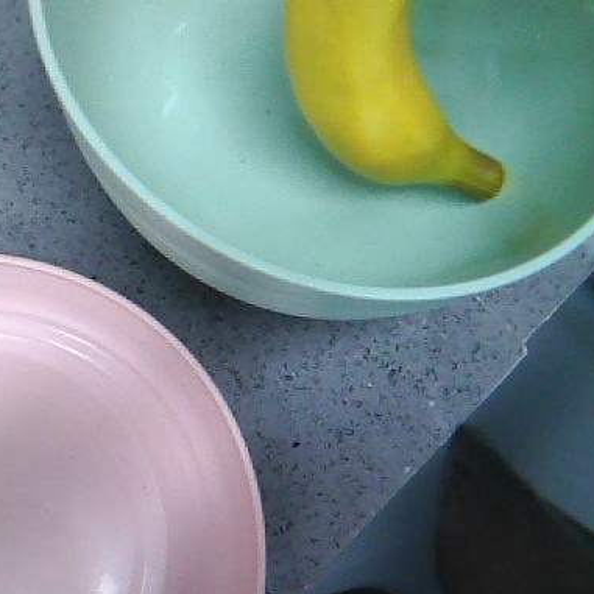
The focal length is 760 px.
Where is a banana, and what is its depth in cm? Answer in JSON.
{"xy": [365, 97], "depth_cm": 26.6}
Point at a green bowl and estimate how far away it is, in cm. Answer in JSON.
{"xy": [189, 128], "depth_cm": 30.1}
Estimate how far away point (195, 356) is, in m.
0.293
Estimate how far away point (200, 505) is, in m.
0.262
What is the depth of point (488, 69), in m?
0.298
